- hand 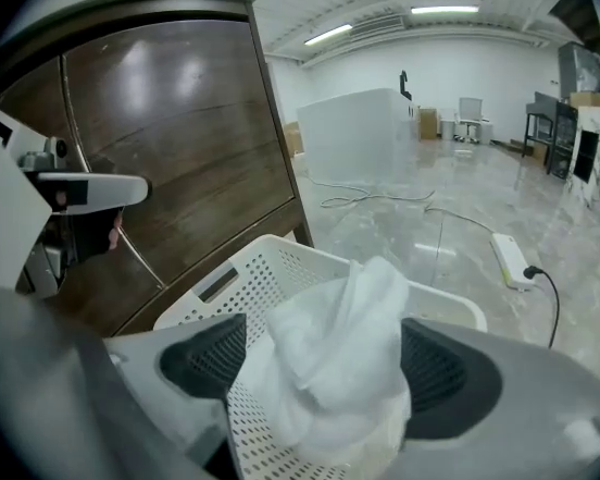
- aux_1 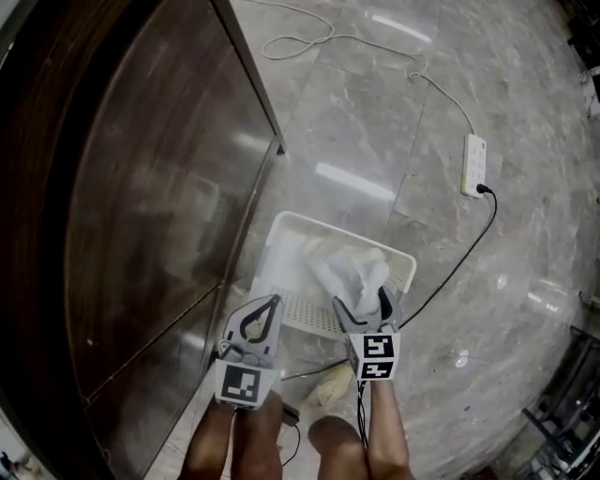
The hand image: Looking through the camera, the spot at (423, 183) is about 83 centimetres away.
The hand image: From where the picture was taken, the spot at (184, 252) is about 28 centimetres away.
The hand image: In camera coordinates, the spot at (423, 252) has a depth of 43 centimetres.
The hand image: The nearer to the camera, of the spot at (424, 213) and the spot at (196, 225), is the spot at (196, 225).
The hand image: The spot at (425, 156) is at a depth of 139 centimetres.
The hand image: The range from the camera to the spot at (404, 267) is 41 centimetres.
